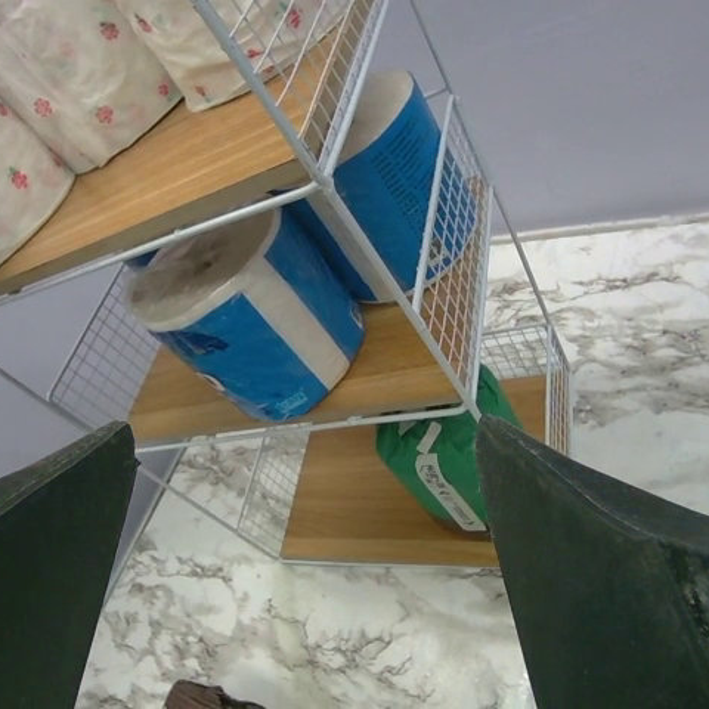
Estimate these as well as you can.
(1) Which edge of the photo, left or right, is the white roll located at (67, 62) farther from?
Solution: Right.
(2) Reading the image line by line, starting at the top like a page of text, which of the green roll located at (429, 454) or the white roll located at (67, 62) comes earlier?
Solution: The white roll.
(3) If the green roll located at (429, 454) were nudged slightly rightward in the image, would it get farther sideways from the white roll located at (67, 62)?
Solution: Yes.
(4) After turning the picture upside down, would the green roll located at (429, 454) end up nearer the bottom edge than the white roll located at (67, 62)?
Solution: No.
